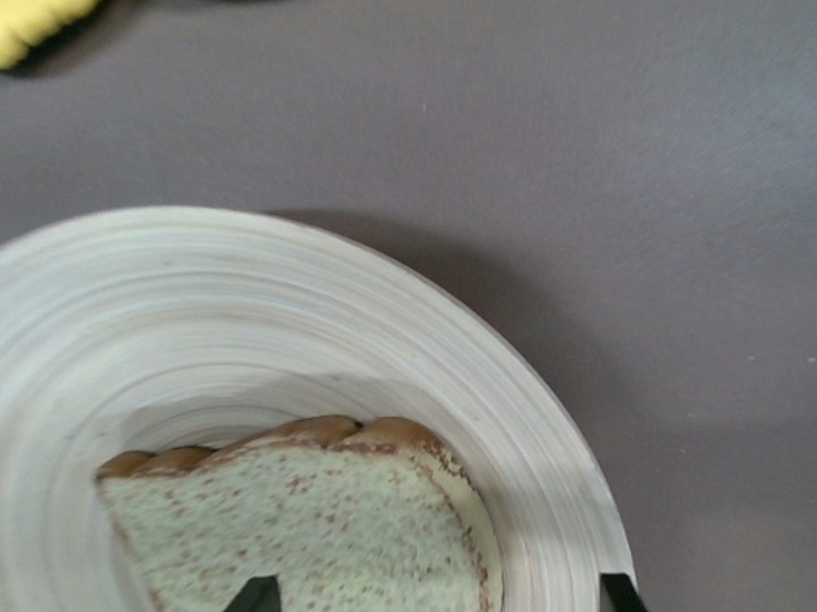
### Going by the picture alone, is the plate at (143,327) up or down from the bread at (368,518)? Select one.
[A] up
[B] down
[A]

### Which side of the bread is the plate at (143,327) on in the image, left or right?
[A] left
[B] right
[A]

